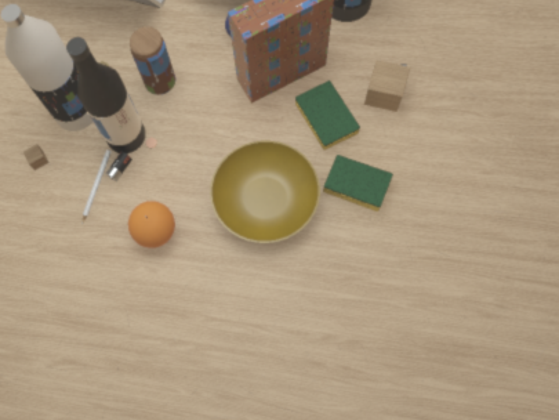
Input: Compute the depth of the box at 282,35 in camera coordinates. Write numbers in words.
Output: One thousand four millimetres
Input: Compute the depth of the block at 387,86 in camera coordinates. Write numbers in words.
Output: One thousand ninety-nine millimetres
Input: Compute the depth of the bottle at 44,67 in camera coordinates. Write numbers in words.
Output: Nine hundred thirty-five millimetres
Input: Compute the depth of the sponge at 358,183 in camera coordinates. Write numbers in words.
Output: One thousand seventy-six millimetres
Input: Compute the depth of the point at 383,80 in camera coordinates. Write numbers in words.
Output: One thousand one hundred three millimetres
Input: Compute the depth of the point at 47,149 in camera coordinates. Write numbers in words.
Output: One thousand one hundred thirty-one millimetres
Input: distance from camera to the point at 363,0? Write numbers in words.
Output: One thousand one hundred fifty-six millimetres
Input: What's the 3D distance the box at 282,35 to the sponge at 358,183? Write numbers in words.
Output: Two hundred seventy-three millimetres
